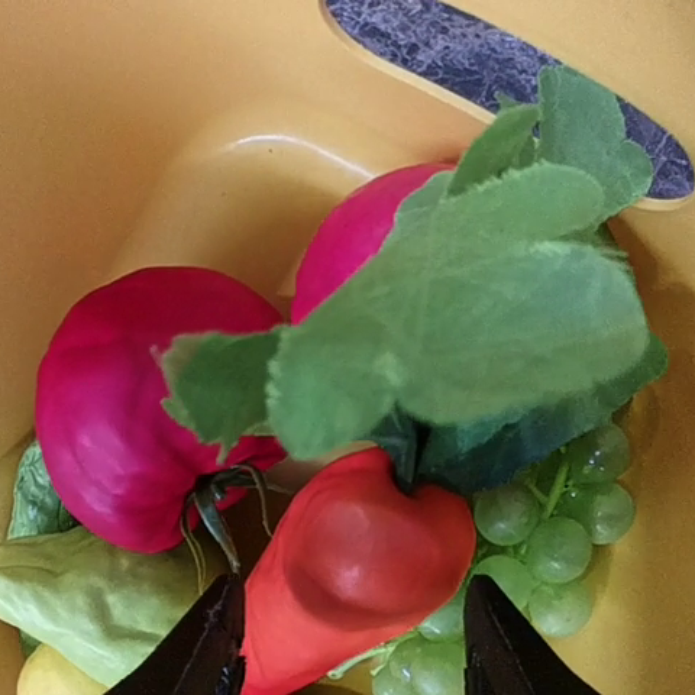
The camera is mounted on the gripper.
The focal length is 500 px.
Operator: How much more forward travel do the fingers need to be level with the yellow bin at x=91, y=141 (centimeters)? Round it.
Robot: Estimated 7 cm.
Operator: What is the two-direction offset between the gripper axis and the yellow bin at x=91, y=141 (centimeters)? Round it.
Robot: Move the gripper 7 cm to the left and 9 cm up.
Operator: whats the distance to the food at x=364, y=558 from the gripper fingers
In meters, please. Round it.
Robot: Close to 0.01 m.
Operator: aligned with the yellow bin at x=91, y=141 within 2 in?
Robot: no
